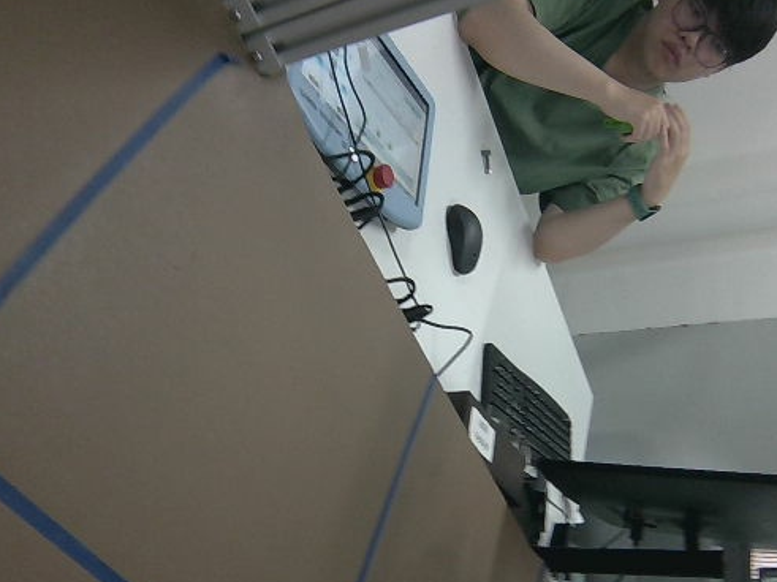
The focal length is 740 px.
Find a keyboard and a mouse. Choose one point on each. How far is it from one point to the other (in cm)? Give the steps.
Keyboard: pixel (515, 400), depth ≈ 111.5 cm
Mouse: pixel (462, 223), depth ≈ 102.9 cm
Difference in the image plane ≈ 26.6 cm
Depth difference = 111.5 − 102.9 = 8.6 cm
Total distance = √(difference in the image plane² + depth difference²) = √(26.6² + 8.6²) = 28.0 cm
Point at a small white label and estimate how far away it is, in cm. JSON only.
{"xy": [480, 432], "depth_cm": 85.0}
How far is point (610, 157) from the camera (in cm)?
129.8
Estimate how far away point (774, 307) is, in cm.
216.2
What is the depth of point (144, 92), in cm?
48.8
